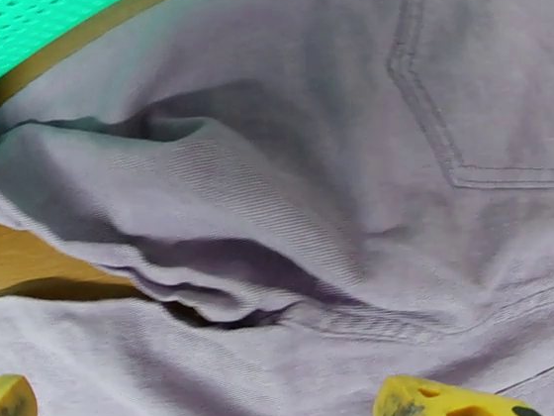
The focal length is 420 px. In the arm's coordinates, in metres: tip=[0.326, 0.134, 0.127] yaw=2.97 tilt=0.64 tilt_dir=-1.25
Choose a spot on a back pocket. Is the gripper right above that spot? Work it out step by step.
Back pocket: at (495, 68)
Where the gripper would land: (301, 303)
Gap right in the image ≈ 0.109 m
Gap up in the image ≈ 0.114 m
Image right, in the arm's axes = (cos(yaw), sin(yaw)) = (cos(2.97), sin(2.97)) = (-0.985, 0.171)
Image up, in the arm's axes = (-sin(yaw), cos(yaw)) = (-0.171, -0.985)
Move = gap right × image right + gap up × image up = 0.109 × (-0.985, 0.171) + 0.114 × (-0.171, -0.985) = (-0.127, -0.094) m
Goal = tip + move = (0.326, 0.134) + (-0.127, -0.094) = (0.199, 0.040) m
Length of the move = √((-0.127)² + (-0.094)²) = 0.158 m
Lined up (within 0.02 m)? 0.158 ≥ 0.02, so no
